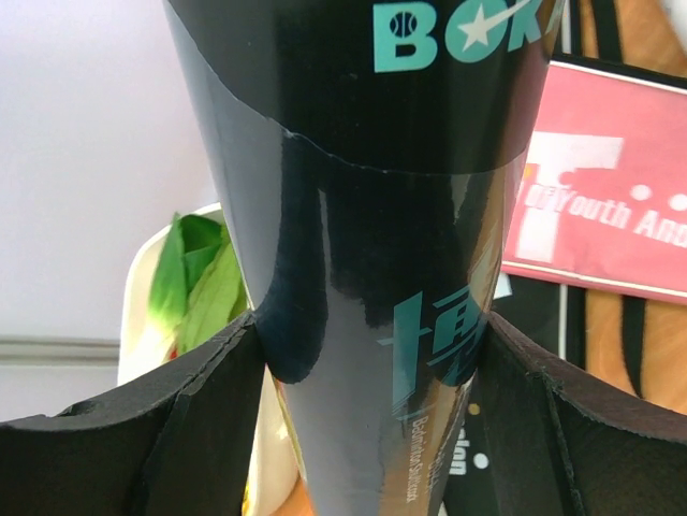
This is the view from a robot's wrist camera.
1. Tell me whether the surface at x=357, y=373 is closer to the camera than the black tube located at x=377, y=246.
no
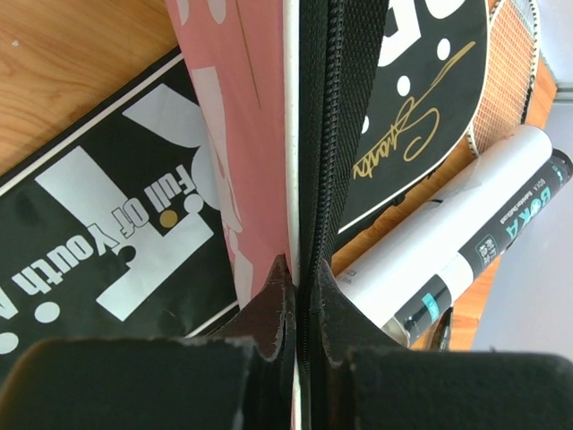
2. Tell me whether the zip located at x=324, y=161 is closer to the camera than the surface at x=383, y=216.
yes
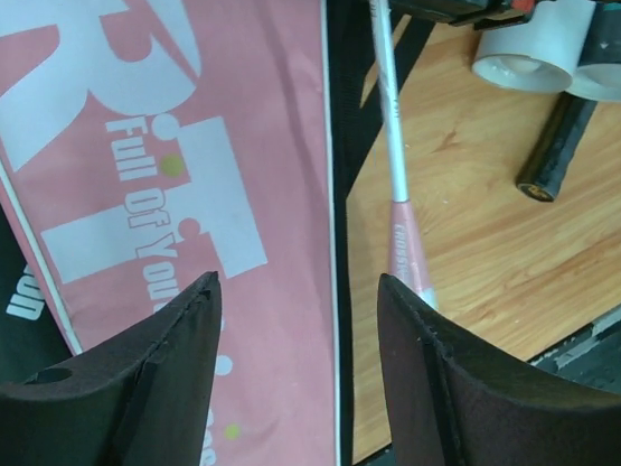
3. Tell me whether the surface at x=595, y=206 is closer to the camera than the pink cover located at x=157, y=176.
no
